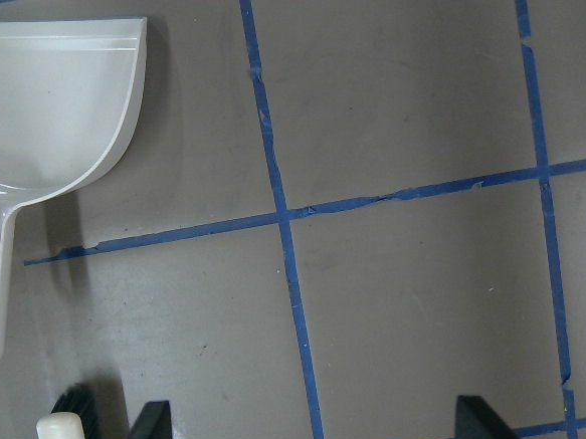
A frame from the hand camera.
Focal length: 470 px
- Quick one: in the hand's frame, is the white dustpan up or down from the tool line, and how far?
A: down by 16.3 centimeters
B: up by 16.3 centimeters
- B: up by 16.3 centimeters
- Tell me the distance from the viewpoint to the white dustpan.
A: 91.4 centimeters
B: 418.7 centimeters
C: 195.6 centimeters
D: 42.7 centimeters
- D: 42.7 centimeters
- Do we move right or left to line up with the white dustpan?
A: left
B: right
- A: left
